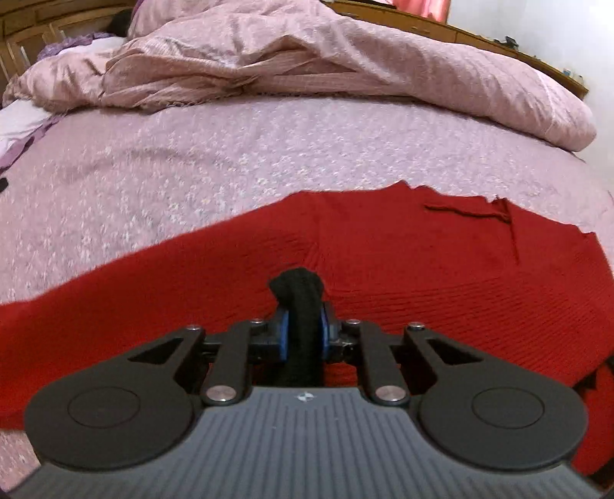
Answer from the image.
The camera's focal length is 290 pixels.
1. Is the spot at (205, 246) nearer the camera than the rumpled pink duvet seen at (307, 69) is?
Yes
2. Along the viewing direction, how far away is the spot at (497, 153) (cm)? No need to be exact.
Approximately 42 cm
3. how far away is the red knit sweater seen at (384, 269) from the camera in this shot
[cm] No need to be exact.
Approximately 21 cm
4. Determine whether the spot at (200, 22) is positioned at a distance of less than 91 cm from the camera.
Yes
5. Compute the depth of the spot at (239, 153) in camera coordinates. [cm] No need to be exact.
Approximately 33 cm
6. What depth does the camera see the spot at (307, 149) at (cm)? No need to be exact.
Approximately 36 cm
